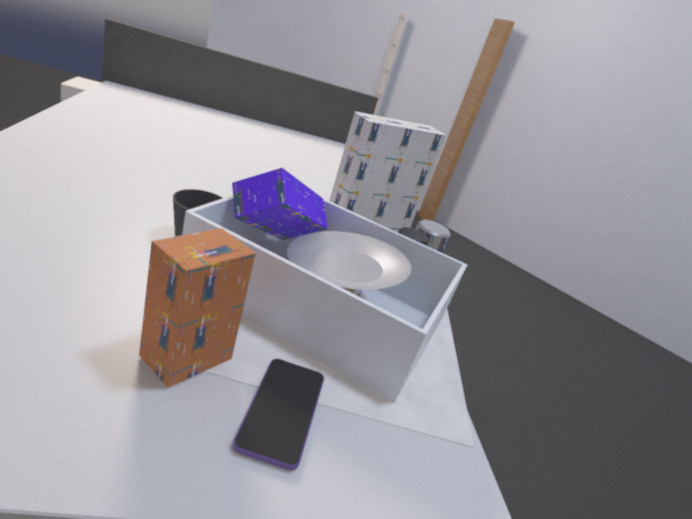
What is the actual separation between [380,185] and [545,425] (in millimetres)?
1635

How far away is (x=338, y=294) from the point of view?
617 mm

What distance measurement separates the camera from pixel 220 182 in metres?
1.12

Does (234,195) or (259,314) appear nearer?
(259,314)

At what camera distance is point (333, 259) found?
2.484 ft

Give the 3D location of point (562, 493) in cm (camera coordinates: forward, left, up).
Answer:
(175.9, -80.5, -87.0)

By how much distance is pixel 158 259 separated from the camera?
0.50 meters

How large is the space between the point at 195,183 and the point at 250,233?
28.7cm

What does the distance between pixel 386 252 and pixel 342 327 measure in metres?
0.20

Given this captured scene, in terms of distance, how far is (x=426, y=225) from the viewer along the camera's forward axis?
35.71 inches

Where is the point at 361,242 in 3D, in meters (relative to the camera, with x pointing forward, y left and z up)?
(0.810, -0.026, 0.029)

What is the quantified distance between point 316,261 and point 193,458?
1.126 ft

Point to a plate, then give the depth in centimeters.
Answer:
(350, 259), 76.3 centimeters

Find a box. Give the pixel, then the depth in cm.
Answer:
[386,169], 93.1 cm

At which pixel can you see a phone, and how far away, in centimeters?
(280, 415), 55.2 centimeters

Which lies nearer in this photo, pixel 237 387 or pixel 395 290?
pixel 237 387

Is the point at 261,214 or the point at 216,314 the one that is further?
the point at 261,214

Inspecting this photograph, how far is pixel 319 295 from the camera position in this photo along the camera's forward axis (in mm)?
630

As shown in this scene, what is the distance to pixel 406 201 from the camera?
1.00 m

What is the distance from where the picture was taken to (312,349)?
66.5cm
